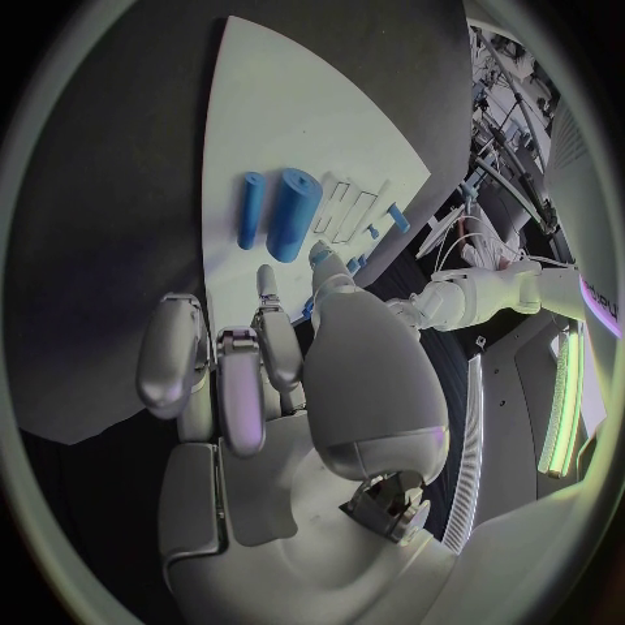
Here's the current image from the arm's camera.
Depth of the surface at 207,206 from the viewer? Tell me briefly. From the lens, the surface at 207,206 is about 9.8 centimeters away.
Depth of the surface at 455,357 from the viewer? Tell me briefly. From the lens, the surface at 455,357 is about 185.2 centimeters away.
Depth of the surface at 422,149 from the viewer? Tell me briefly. From the lens, the surface at 422,149 is about 18.7 centimeters away.
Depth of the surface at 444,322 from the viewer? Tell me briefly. From the lens, the surface at 444,322 is about 31.3 centimeters away.
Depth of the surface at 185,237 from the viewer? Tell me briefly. From the lens, the surface at 185,237 is about 10.6 centimeters away.
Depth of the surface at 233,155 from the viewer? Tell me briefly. From the lens, the surface at 233,155 is about 8.5 centimeters away.
